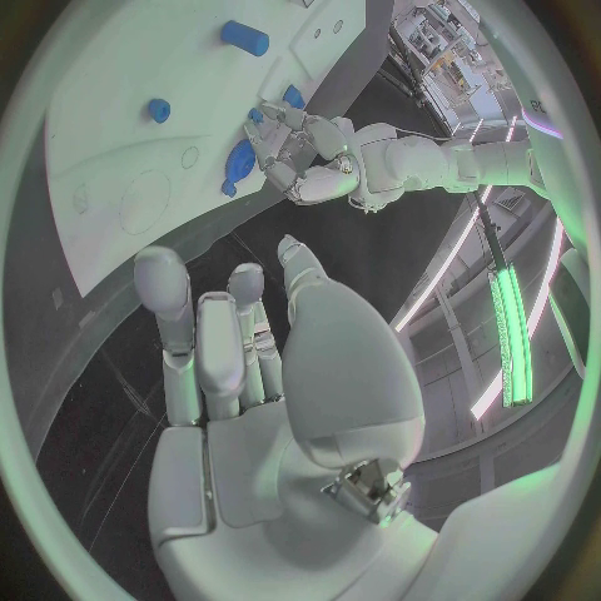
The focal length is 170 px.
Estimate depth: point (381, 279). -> Roughly 91.0 cm.
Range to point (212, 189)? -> Roughly 22.4 cm.
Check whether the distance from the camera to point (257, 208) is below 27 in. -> Yes.
